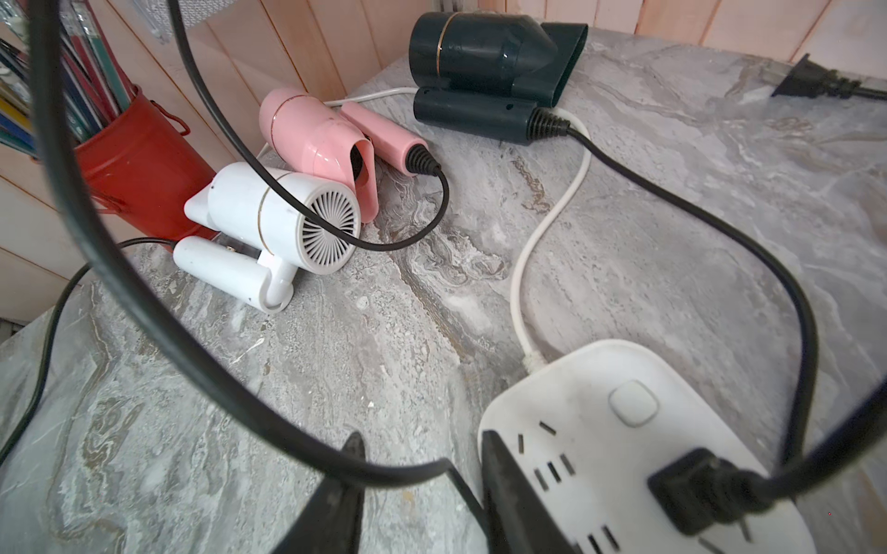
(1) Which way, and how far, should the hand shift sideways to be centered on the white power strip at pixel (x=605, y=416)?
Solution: 0.079 meters to the right.
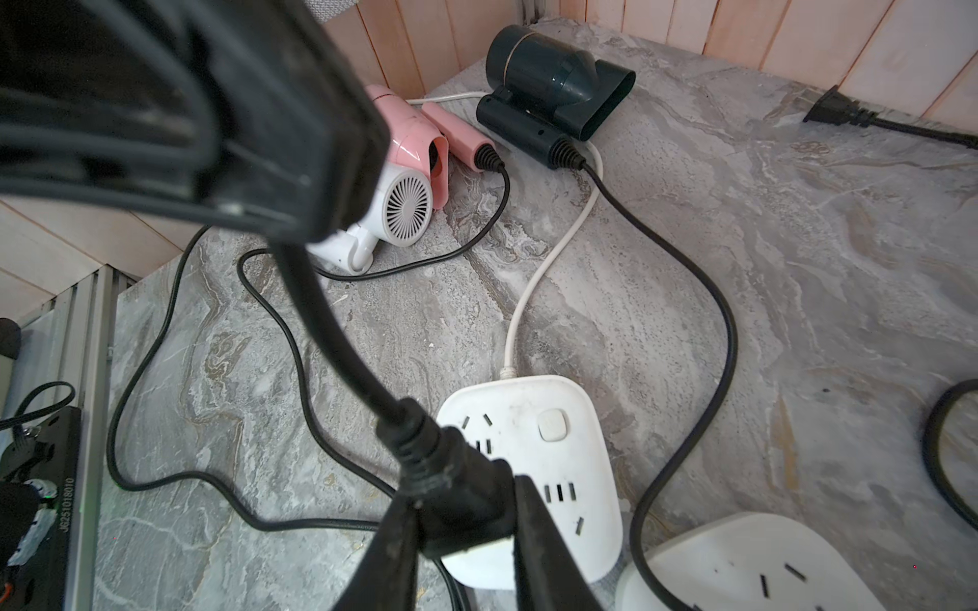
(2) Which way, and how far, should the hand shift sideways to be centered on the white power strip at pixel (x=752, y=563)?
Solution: 0.120 meters to the right.
